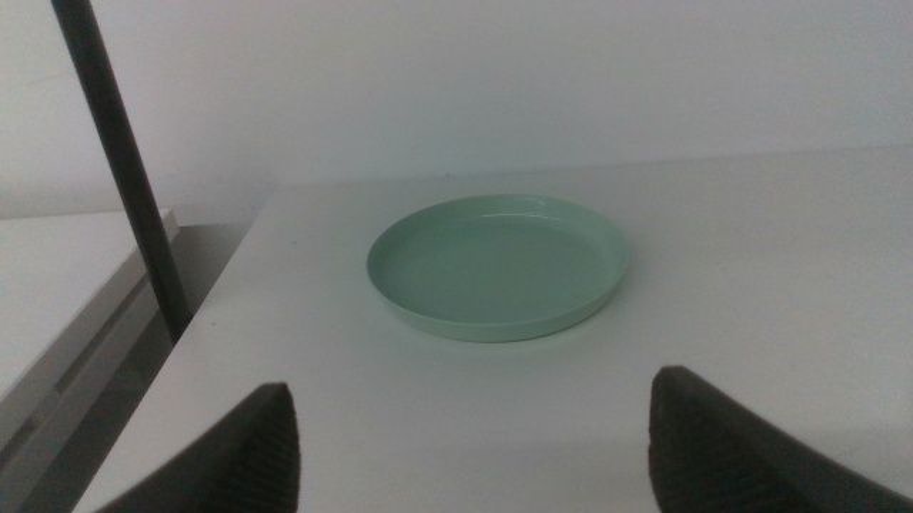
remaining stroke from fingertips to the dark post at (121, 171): 11.5 in
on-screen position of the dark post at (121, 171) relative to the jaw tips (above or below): Above
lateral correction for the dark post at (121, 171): Left
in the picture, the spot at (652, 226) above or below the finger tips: Above
